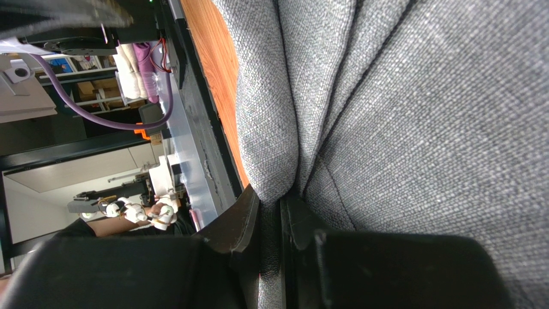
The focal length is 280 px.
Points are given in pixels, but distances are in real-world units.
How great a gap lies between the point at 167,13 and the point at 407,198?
14.48 inches

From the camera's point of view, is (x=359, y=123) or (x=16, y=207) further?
(x=16, y=207)

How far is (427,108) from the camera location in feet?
0.228

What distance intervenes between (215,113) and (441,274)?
11.56 inches

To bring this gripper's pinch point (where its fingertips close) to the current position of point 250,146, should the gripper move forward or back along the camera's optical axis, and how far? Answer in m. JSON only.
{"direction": "back", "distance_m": 0.037}

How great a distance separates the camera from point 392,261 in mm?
32

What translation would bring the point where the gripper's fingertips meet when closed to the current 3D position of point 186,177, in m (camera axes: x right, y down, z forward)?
(-0.208, 0.042, 0.530)

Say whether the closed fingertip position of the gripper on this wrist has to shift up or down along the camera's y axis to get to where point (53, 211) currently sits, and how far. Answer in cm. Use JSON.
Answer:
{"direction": "down", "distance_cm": 79.3}

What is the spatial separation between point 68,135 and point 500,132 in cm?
504.1

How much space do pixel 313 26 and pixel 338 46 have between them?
0.014m

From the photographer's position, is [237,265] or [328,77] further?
[328,77]

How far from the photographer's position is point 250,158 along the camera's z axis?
0.373 ft

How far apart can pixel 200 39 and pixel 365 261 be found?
26.5cm

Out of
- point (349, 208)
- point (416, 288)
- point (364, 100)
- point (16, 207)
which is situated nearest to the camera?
point (416, 288)

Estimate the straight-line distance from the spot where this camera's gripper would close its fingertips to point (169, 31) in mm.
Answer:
286

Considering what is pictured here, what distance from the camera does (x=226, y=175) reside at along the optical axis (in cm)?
29.5

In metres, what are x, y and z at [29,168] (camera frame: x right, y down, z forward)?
(-3.303, 0.198, 3.744)

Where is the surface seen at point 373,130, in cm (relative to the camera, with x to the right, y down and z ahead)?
(3.3, -0.7, 8.8)

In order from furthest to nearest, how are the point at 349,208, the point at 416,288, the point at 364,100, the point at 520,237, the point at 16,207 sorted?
the point at 16,207 > the point at 349,208 > the point at 364,100 > the point at 520,237 > the point at 416,288

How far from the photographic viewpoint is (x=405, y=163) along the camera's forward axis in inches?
3.15

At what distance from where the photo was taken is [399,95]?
7.6 cm

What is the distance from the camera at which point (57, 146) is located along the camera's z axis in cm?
388.0

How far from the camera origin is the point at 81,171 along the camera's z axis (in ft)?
13.124

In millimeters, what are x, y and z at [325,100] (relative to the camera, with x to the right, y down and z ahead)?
(19, -18, 94)

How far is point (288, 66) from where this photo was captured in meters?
0.108
